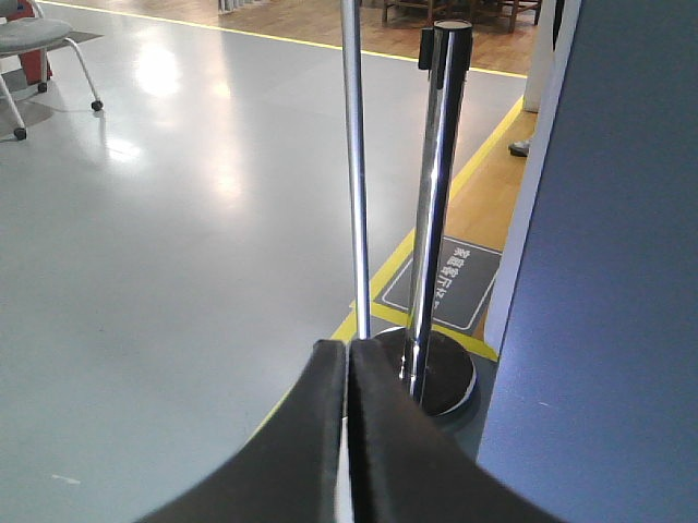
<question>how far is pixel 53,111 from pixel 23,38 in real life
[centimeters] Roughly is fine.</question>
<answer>46</answer>
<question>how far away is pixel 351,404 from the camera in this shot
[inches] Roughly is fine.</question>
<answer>4</answer>
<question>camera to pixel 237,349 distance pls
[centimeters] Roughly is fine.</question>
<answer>144</answer>
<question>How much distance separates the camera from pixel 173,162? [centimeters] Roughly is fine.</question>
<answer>238</answer>
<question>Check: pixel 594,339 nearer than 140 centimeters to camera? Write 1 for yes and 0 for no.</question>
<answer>1</answer>
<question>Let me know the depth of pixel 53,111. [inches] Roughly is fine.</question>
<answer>116</answer>
